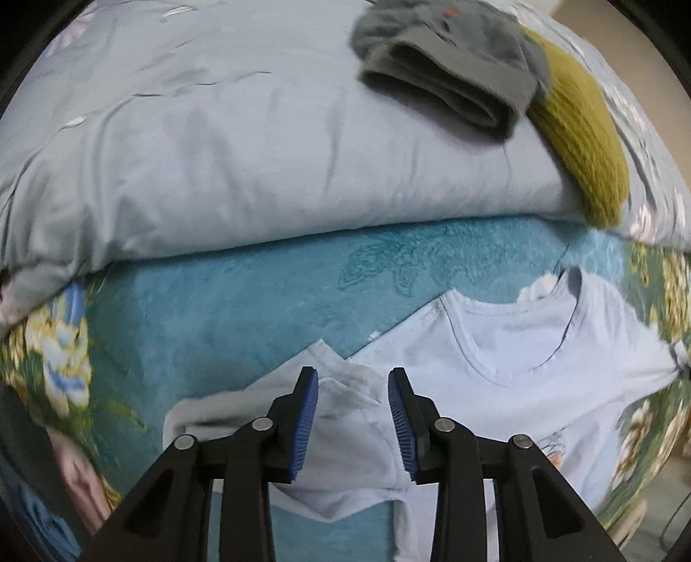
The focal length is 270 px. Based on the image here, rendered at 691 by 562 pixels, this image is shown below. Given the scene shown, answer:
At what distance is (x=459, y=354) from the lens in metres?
0.18

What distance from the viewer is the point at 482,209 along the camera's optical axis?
17.9 cm

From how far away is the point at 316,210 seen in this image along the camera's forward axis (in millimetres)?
159

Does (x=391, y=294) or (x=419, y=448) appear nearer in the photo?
(x=419, y=448)

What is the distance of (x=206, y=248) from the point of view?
164 mm

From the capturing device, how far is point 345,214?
16.4 centimetres

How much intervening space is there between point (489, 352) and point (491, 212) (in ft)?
0.36

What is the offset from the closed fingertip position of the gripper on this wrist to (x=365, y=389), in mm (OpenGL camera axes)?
(12, -23, -37)

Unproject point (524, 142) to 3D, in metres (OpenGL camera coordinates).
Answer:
(0.143, 0.129, -0.150)

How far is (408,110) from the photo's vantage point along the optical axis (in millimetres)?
144

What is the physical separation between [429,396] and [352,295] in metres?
0.09

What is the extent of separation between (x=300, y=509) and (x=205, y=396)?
0.11m

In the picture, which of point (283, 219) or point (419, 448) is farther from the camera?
point (283, 219)

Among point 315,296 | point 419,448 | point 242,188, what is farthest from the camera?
point 315,296

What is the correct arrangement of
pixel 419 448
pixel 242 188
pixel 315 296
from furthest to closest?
pixel 315 296, pixel 242 188, pixel 419 448

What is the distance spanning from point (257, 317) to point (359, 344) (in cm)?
7.1

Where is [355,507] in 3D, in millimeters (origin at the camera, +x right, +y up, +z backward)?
(6, -157, -159)

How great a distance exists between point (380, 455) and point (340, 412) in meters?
0.04

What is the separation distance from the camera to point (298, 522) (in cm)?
16.1

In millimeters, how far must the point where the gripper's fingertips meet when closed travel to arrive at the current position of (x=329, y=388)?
41

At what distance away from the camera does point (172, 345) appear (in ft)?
0.55

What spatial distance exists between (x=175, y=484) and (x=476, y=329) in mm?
200

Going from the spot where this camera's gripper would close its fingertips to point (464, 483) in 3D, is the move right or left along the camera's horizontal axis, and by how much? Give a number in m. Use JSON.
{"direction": "right", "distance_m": 0.029}

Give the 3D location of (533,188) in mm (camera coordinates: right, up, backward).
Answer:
(157, 95, -170)

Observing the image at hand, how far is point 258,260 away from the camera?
0.17 meters

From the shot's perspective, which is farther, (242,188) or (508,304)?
(508,304)

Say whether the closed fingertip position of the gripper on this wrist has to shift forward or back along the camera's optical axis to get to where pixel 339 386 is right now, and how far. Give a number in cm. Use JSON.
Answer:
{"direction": "forward", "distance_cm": 3.5}
